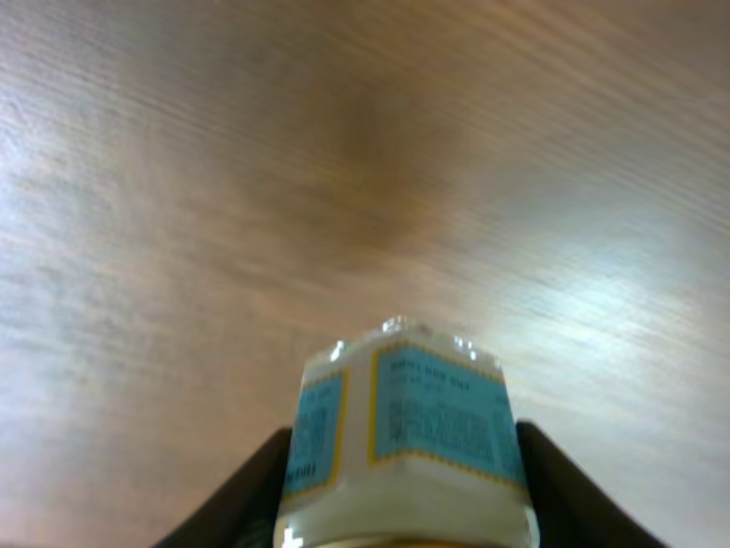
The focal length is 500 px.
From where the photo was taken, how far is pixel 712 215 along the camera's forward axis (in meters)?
0.10

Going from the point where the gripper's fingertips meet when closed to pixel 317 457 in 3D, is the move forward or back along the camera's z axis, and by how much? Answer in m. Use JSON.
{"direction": "back", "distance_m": 0.019}

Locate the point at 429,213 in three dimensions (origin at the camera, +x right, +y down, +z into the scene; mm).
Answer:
(15, -14, 111)

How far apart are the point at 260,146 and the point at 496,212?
53 millimetres

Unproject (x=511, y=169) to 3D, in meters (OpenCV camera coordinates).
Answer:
(0.031, -0.022, 0.103)

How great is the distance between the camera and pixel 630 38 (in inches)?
3.33

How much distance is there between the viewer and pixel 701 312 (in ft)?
0.41

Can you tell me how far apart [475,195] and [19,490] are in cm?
21.2

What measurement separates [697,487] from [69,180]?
0.754 feet

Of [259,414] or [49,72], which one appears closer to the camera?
[49,72]

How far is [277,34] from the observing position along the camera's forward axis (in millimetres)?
89

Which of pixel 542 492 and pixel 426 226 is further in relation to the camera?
pixel 426 226

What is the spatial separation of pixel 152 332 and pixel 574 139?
0.12 m

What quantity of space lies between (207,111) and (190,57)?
0.01 m

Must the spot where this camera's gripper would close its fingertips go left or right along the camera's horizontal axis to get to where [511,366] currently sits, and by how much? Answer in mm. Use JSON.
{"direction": "right", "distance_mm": 35}

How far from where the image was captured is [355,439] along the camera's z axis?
0.07 metres

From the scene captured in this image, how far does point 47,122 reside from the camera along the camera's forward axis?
104mm

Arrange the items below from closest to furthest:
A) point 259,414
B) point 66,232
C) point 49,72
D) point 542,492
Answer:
point 542,492 < point 49,72 < point 66,232 < point 259,414

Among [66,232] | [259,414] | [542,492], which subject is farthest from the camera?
[259,414]

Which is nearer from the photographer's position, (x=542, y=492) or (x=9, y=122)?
(x=542, y=492)

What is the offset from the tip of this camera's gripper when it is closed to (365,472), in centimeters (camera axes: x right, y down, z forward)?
(-0.8, -0.6, -2.6)

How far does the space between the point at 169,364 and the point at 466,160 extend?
0.10 m

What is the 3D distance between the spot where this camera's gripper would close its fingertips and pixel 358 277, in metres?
0.04

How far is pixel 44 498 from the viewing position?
207mm

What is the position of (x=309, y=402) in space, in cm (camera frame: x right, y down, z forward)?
(-0.9, 2.2, 8.4)

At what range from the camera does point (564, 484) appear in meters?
0.07

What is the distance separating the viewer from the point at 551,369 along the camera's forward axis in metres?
0.14
